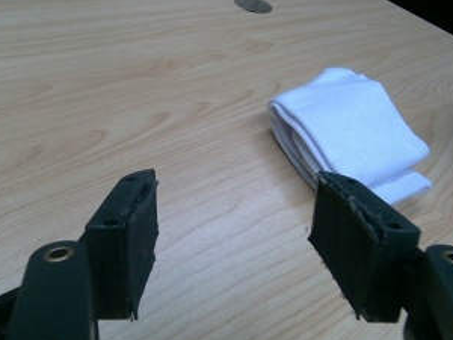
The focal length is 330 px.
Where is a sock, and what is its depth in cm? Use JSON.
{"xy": [351, 132], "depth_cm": 21.5}
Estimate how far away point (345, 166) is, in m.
0.198
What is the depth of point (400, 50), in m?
0.396
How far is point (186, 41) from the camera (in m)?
0.329
